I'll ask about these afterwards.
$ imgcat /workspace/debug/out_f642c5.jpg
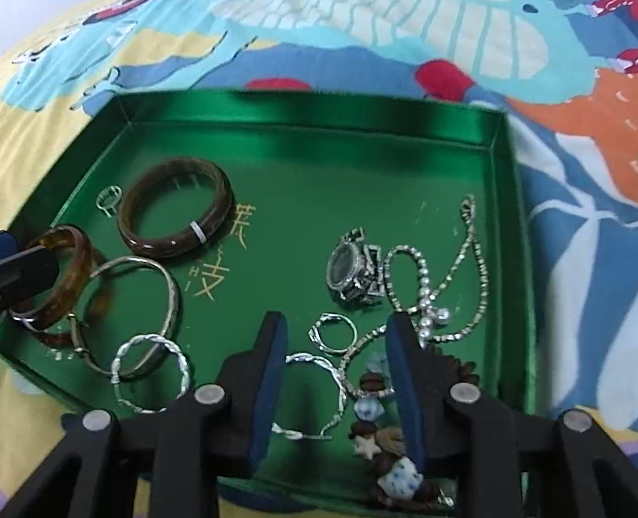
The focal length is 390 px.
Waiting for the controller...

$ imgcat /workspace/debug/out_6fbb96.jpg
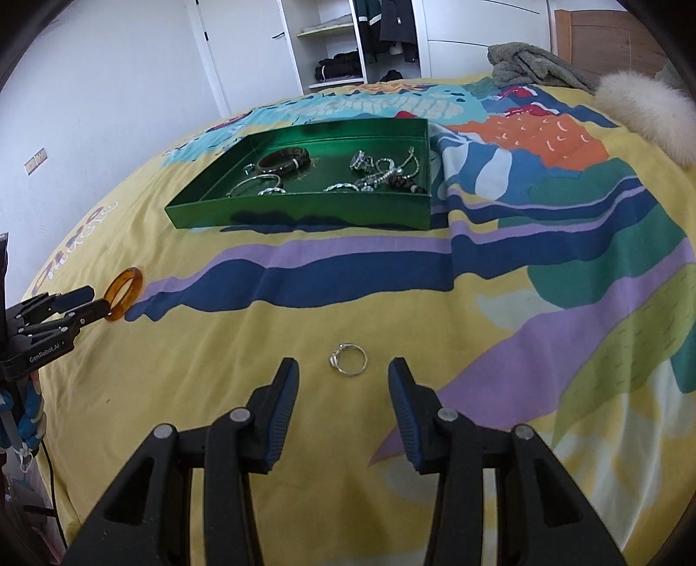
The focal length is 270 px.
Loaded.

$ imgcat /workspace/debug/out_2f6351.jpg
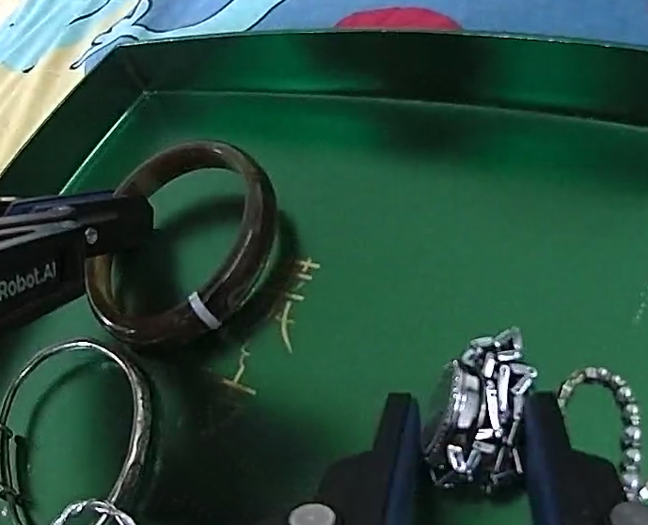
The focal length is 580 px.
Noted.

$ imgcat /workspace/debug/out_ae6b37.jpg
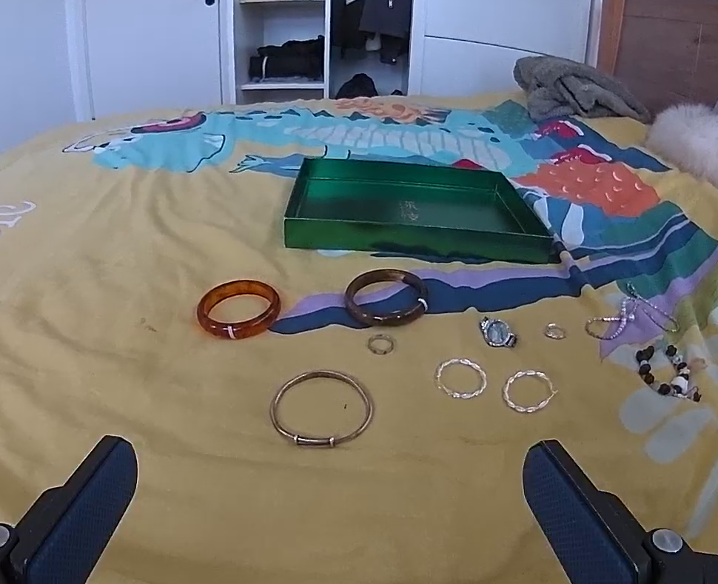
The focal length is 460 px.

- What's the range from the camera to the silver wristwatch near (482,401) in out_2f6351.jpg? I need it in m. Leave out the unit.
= 0.120
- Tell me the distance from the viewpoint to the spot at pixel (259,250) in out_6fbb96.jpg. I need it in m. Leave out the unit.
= 0.220
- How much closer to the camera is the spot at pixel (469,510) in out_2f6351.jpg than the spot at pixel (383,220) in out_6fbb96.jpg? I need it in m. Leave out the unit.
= 0.094
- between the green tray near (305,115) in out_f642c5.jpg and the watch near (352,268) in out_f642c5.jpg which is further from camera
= green tray
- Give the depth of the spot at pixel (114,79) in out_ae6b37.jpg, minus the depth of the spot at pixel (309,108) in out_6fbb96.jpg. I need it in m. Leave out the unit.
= 1.561
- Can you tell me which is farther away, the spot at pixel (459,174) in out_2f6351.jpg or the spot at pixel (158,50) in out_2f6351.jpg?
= spot at pixel (158,50) in out_2f6351.jpg
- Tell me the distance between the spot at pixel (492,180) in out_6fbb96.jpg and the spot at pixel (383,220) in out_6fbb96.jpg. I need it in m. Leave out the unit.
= 0.128
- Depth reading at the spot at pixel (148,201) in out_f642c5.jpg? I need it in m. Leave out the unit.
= 0.232
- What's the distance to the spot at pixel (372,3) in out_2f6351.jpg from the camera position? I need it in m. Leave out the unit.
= 0.255
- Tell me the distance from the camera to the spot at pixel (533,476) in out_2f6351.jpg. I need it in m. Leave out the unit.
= 0.092
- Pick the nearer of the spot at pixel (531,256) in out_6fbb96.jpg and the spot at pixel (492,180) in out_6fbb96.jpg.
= spot at pixel (531,256) in out_6fbb96.jpg
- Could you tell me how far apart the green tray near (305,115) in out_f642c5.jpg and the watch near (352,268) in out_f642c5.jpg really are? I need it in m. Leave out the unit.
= 0.128
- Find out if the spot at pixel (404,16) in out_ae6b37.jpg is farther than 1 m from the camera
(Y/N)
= Y
